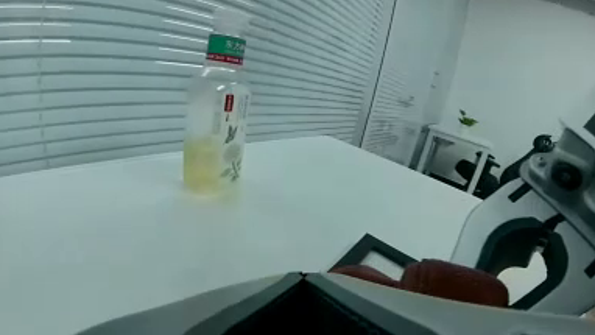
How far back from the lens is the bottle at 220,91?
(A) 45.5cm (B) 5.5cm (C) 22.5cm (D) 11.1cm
(C) 22.5cm
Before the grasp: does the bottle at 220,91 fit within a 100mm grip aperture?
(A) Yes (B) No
(A) Yes
